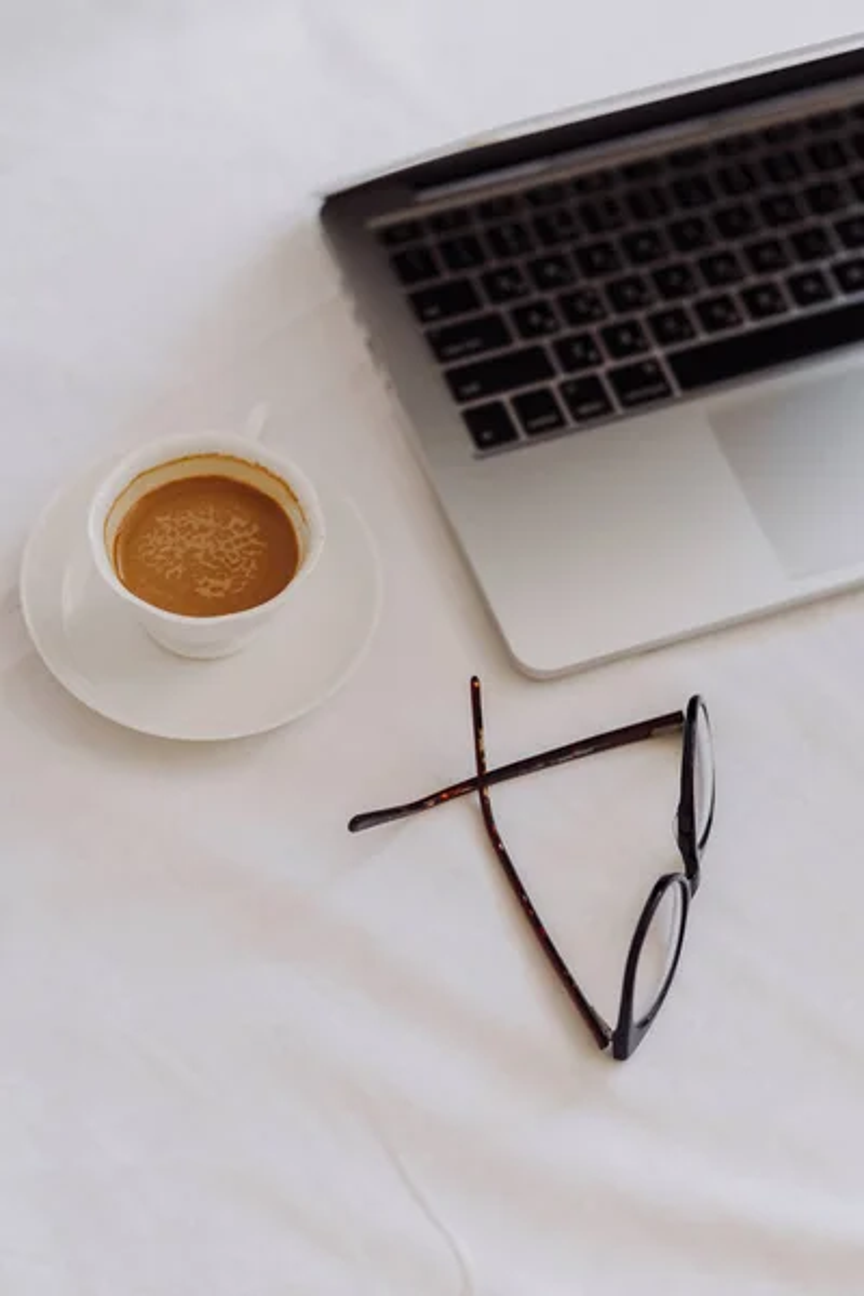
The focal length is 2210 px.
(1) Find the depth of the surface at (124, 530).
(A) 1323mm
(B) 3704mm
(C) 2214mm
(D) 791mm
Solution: (D)
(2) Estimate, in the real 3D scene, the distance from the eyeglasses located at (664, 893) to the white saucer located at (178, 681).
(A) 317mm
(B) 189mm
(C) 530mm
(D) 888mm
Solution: (B)
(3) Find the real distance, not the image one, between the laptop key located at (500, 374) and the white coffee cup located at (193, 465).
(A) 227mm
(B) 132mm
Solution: (B)
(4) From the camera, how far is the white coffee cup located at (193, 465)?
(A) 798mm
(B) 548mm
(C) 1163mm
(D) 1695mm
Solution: (A)
